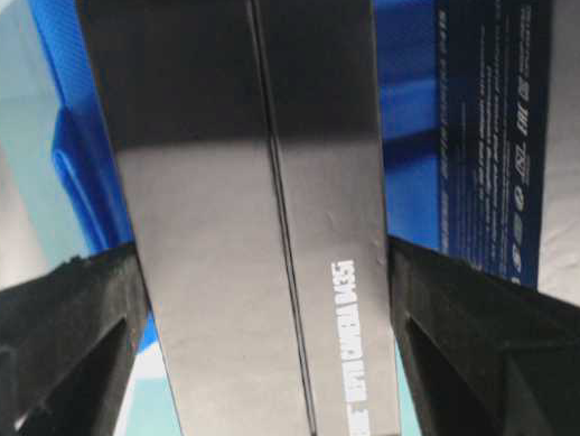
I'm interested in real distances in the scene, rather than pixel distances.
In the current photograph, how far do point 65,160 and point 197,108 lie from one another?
0.062 metres

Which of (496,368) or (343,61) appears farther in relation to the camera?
(343,61)

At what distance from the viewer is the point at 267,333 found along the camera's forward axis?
0.155 metres

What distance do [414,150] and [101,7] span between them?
4.79 inches

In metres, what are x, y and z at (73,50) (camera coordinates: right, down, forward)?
(-0.055, -0.042, 0.179)

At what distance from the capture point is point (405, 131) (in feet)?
0.708

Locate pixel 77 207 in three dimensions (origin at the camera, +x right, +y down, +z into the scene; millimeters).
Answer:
(-57, -3, 188)

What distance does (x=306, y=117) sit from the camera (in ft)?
0.433

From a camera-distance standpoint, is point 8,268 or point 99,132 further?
point 99,132

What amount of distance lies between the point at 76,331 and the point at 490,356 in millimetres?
69

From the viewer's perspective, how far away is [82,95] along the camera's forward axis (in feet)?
0.602

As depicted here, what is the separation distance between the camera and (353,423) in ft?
0.544

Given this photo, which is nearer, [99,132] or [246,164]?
[246,164]

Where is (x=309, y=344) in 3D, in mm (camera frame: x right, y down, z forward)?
(4, 28, 157)

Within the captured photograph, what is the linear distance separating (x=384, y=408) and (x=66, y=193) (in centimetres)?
9.8

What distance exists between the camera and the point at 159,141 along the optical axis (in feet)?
0.436

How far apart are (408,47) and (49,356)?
0.440ft

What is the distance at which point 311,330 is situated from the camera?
0.155 m

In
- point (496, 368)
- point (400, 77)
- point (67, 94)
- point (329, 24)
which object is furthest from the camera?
point (400, 77)

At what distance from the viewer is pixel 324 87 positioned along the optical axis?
12.9cm

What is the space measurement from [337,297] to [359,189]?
26 millimetres

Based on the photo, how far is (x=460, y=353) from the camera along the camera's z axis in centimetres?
11.7

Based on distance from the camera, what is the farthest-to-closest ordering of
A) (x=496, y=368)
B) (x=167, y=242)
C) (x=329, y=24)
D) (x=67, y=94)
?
(x=67, y=94)
(x=167, y=242)
(x=329, y=24)
(x=496, y=368)
